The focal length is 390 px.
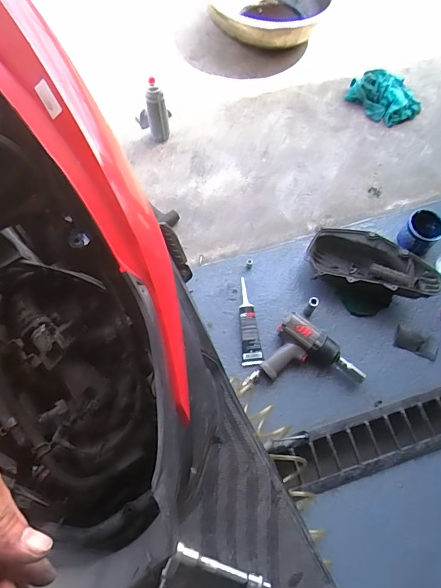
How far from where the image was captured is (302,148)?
126.7cm

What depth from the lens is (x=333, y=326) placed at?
107.2 cm

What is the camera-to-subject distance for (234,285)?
110.9cm

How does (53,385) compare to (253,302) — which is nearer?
(53,385)

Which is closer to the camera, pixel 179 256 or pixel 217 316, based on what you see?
pixel 179 256

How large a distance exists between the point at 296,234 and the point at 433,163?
21.45 inches

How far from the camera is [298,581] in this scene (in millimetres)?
617

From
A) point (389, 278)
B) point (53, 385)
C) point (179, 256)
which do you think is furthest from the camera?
point (389, 278)

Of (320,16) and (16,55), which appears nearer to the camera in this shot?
(16,55)

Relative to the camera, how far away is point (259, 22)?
4.465 ft

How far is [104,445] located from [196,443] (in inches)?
4.94

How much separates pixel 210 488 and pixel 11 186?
525 millimetres

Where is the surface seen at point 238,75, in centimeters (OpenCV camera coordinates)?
(6.7, -81.0, 145.9)

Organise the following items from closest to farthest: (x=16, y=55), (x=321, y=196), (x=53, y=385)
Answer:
(x=16, y=55), (x=53, y=385), (x=321, y=196)

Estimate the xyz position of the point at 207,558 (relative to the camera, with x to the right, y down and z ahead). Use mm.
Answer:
(-20, 405, 599)

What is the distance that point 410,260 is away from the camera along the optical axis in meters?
1.039

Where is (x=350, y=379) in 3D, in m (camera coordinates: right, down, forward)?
(0.337, 0.221, 1.013)

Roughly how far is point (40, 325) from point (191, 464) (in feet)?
0.969

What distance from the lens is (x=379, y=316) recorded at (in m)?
1.080

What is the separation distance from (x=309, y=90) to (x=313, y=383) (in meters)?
1.002

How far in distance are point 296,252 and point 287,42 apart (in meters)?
0.824

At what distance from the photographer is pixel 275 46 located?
143.9 cm

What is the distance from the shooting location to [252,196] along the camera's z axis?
4.142 ft
